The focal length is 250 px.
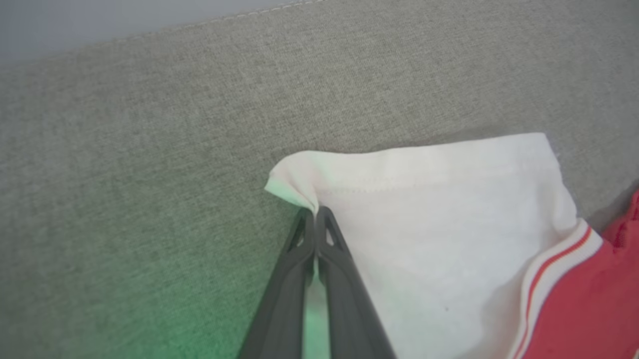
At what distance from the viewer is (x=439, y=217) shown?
0.112 metres

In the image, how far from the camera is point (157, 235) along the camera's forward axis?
0.309 feet

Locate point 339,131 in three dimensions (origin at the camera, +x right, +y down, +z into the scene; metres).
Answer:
(0.011, -0.019, 0.124)

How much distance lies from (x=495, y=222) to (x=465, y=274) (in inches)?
1.20

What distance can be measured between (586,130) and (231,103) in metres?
0.223

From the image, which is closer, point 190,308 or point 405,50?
point 190,308

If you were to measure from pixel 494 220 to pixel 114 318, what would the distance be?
167mm

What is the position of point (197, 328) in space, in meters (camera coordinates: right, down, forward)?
(-0.047, 0.062, 0.092)

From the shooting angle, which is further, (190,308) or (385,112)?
(385,112)

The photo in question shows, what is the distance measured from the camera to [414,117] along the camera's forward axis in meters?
0.136

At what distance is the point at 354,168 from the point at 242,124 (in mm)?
55

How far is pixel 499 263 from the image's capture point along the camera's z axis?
112 millimetres

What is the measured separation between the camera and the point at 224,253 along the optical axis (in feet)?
0.317

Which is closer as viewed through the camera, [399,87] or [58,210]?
[58,210]

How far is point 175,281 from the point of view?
9.2cm

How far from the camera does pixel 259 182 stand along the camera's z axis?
0.107 metres

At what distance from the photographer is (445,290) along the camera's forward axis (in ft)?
0.339

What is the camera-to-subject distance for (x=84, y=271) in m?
0.086

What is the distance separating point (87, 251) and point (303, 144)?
0.097 meters

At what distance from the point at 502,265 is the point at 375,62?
0.122 metres

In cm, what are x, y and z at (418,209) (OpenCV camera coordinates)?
(4.6, 1.9, 11.1)
